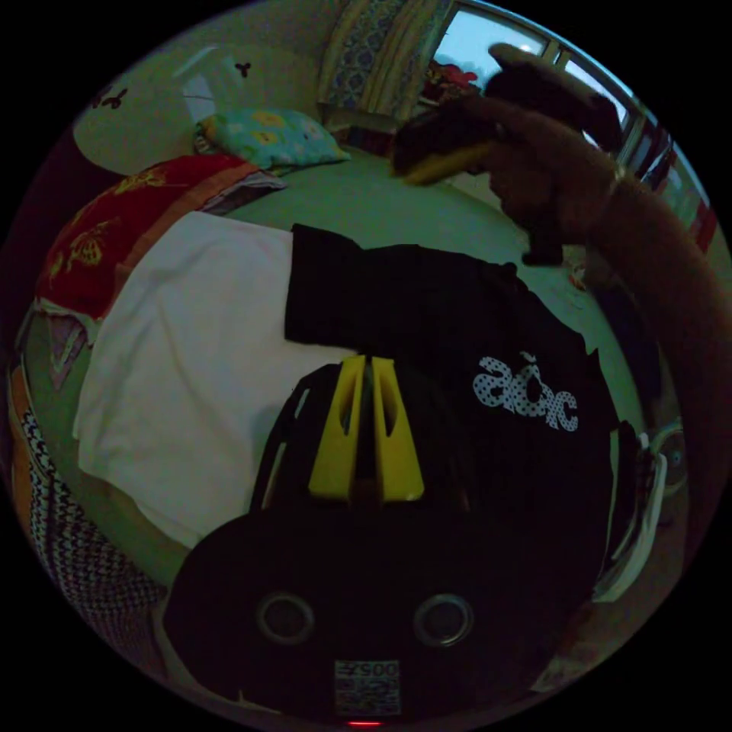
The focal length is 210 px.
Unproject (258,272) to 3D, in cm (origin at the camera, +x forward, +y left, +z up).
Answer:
(25.9, 15.6, 14.0)

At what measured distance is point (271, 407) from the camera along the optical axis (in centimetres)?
21.3

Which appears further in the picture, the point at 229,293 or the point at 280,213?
the point at 280,213

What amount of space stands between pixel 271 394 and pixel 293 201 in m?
0.696

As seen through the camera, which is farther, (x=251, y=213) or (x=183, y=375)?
(x=251, y=213)

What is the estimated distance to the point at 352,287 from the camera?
0.300 metres

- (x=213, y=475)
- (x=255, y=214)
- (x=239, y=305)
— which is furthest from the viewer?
(x=255, y=214)

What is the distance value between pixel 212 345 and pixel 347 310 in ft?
0.582

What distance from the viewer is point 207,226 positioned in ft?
0.776

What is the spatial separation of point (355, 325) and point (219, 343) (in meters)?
0.172

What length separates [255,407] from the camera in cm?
20.5

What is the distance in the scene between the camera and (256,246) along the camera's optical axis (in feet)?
0.889

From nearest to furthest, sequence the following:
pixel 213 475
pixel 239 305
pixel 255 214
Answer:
pixel 213 475, pixel 239 305, pixel 255 214

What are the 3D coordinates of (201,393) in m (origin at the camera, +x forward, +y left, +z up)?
(0.186, 0.177, -0.022)

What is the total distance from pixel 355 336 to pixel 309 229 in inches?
8.69

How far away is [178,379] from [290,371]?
0.435 feet

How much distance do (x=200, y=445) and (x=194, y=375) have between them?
75 millimetres

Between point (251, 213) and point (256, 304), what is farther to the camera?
point (251, 213)

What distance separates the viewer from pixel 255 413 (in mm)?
203

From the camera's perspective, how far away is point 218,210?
1.427ft

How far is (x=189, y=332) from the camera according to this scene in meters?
0.196

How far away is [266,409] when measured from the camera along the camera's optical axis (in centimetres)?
21.0

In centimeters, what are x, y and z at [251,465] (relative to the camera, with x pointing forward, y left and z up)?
(18.4, 11.8, -9.3)
